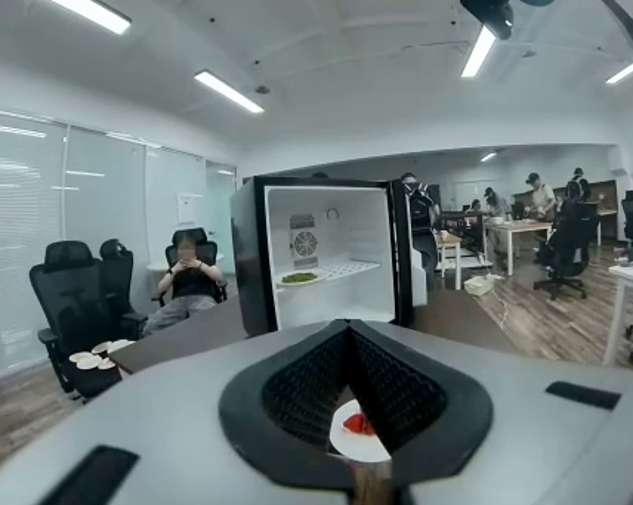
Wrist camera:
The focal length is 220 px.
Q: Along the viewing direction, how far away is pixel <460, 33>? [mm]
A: Roughly 1821 mm from the viewpoint.
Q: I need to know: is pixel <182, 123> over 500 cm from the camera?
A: no
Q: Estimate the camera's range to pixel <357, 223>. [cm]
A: Approximately 77.0 cm.
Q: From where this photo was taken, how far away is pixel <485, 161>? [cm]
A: The depth is 336.0 cm.
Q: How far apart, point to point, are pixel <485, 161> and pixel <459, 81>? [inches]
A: ~65.0 in
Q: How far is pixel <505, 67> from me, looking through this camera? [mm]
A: Roughly 2111 mm.
